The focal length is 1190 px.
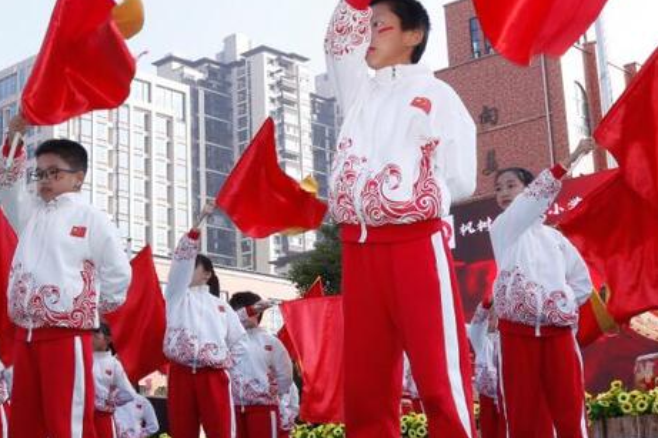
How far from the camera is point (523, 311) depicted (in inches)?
295

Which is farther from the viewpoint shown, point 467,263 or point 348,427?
point 467,263

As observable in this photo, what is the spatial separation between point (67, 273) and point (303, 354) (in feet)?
18.8

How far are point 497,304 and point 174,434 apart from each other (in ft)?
7.90

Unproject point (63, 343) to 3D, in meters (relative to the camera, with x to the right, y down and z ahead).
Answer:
(-1.29, 0.61, 5.77)

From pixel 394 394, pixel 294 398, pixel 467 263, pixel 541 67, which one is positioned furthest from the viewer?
pixel 541 67

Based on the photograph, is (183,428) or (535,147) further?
(535,147)

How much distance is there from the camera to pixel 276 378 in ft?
34.0

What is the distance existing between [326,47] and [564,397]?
3.19 metres

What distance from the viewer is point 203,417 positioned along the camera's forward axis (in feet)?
28.2

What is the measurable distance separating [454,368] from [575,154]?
5.31 feet

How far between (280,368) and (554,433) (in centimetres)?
319

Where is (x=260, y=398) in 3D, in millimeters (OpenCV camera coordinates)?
(-595, 1526, 10320)

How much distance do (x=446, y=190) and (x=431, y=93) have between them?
0.41 metres

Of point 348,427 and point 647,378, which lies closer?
point 348,427

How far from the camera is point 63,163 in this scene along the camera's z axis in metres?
6.10

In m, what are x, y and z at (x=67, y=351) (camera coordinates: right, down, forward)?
(-1.27, 0.65, 5.77)

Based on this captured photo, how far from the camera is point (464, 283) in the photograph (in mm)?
20965

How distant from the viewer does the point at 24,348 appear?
19.1 ft

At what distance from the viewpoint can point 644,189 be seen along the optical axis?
8483mm

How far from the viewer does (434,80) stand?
5.06 m

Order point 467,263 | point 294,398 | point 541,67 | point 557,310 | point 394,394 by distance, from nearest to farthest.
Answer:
point 394,394
point 557,310
point 294,398
point 467,263
point 541,67

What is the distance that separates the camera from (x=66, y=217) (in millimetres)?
5965
